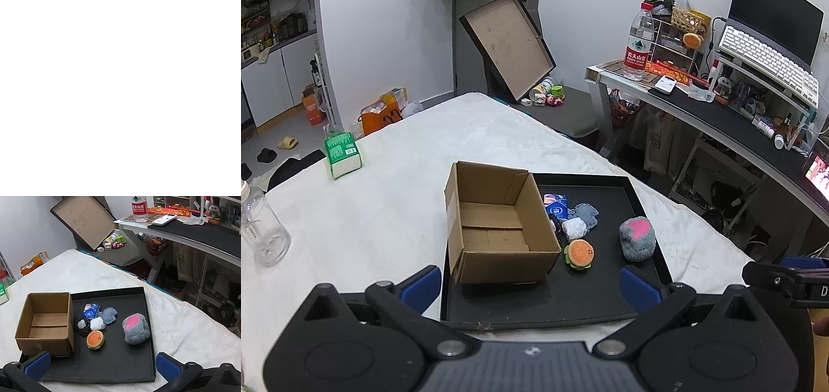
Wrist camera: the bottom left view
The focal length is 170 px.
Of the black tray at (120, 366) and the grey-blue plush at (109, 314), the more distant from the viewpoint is the grey-blue plush.
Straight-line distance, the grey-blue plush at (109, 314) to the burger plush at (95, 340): 10.5 cm.
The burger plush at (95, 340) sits 42.1 cm from the camera.
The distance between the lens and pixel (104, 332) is 47.0 cm.
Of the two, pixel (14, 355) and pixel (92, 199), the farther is pixel (92, 199).
